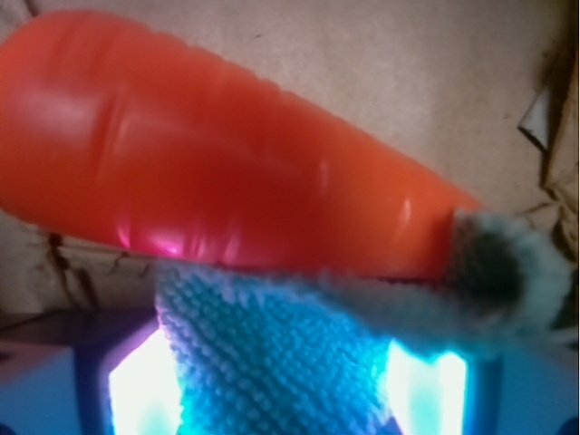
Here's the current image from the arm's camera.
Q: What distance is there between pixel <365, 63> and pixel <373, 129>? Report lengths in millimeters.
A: 13
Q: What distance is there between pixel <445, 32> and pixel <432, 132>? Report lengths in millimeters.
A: 20
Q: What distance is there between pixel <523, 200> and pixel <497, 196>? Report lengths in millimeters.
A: 6
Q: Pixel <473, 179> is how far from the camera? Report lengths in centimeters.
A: 6.5
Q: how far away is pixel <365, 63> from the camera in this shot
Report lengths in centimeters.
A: 5.8
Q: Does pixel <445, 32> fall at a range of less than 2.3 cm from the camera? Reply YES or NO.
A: NO
